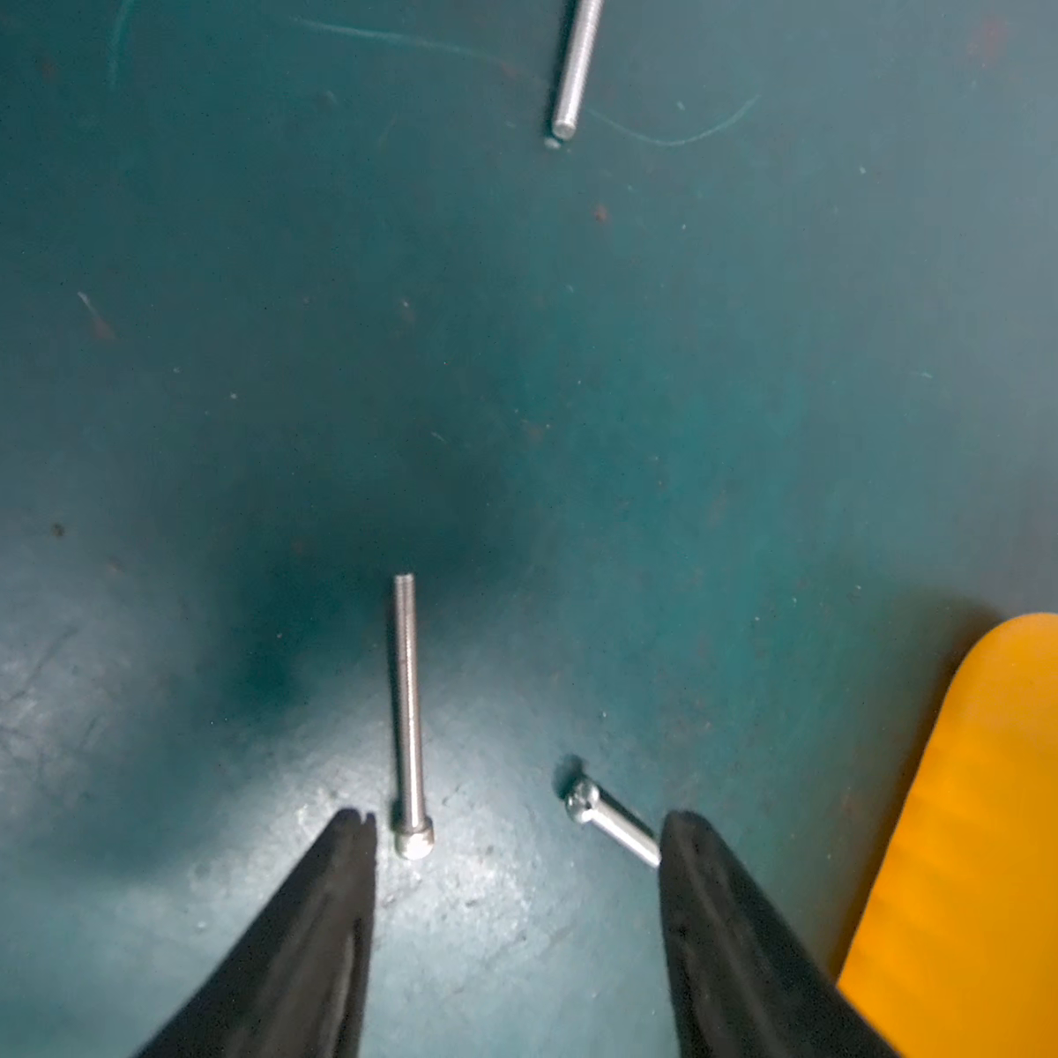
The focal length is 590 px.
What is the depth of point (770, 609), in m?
0.16
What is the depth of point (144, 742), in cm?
10.5
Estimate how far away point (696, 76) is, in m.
0.14
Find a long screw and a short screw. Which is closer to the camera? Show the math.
Long screw: pixel (410, 714), depth ~ 12.2 cm
Short screw: pixel (610, 818), depth ~ 14.2 cm
Comparison: 12.2 < 14.2
Closer to the camera: long screw
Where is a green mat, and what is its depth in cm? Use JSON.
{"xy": [47, 368], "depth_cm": 9.6}
